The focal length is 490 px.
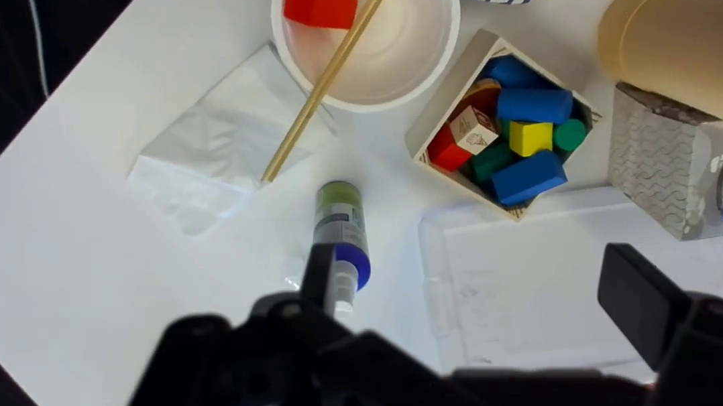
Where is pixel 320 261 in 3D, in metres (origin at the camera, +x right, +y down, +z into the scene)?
(-0.012, 0.017, 0.143)

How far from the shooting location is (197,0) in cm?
43.9

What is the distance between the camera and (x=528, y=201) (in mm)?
487

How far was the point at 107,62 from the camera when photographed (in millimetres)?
458

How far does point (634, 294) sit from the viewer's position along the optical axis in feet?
0.453

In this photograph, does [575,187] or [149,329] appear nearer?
[575,187]

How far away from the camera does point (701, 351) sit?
91 millimetres

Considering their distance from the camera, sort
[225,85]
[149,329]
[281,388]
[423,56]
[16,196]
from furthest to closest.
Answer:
1. [149,329]
2. [16,196]
3. [225,85]
4. [423,56]
5. [281,388]

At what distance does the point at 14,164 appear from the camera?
0.494m

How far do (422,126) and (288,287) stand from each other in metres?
0.247

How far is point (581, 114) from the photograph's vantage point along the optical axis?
462 millimetres

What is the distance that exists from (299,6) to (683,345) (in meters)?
0.365

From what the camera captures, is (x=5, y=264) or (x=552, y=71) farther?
(x=5, y=264)

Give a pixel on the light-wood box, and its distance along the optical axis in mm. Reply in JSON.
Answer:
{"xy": [451, 91], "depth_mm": 454}

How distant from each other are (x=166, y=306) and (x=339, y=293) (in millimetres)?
300

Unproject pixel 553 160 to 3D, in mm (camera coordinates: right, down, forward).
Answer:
(178, -39, 450)

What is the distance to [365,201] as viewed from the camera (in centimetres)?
53.5

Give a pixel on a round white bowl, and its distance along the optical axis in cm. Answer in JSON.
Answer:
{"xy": [410, 37], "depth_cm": 45.3}
